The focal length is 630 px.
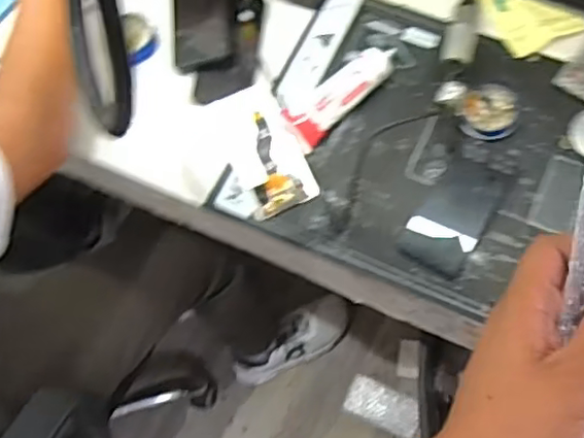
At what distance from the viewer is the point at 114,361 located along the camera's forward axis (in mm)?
906

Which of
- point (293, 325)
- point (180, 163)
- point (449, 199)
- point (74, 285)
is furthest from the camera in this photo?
point (293, 325)

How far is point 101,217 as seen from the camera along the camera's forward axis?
4.959 ft

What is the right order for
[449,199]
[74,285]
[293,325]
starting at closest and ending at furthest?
[449,199] → [74,285] → [293,325]

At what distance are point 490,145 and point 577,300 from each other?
40.7cm

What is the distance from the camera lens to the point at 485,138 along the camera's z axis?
2.258 ft

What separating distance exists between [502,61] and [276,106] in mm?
269

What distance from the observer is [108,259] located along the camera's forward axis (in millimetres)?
963

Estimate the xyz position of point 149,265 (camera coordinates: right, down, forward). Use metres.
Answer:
(-0.195, 0.067, 0.921)

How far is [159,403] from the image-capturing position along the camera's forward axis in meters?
1.365

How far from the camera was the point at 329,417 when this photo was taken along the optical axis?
140.2 cm

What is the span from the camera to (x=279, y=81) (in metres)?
0.763

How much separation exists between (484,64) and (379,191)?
0.203 meters

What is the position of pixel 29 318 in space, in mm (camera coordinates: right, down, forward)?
(-358, 141, 926)

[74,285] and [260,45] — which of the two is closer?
[260,45]

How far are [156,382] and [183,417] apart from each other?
0.373 feet

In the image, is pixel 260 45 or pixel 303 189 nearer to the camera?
pixel 303 189

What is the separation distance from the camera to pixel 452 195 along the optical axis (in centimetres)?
67.1

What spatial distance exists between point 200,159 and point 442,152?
27.8 cm

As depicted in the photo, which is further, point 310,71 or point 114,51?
point 310,71

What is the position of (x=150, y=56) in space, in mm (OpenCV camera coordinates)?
(-167, -197, 812)

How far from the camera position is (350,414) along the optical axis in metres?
1.386

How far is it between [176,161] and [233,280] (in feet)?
1.049
